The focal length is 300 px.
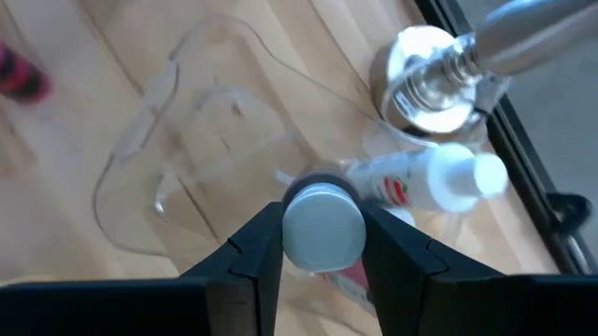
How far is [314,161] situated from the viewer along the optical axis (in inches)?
13.13

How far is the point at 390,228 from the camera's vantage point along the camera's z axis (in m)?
0.083

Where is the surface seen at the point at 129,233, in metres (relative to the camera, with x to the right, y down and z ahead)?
(-0.153, 0.062, 0.275)

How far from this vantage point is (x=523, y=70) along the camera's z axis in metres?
0.253

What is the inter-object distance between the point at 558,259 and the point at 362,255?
19.35 inches

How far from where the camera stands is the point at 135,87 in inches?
11.27

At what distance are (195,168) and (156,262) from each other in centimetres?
9.4

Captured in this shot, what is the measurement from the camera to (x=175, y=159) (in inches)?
11.49

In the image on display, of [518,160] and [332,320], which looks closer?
[332,320]

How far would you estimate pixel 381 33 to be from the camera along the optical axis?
37.3 cm

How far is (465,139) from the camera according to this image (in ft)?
1.219

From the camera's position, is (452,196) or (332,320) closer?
(452,196)

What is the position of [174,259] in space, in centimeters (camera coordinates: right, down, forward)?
(-11.5, 8.8, 28.5)

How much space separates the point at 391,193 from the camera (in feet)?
0.824

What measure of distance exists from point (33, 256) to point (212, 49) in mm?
244

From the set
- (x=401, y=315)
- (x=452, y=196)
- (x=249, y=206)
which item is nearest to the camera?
(x=401, y=315)

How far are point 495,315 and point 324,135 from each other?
11.82 inches

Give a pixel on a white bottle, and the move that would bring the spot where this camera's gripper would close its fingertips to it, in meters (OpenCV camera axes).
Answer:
(421, 179), offset (0.077, -0.009, 0.104)
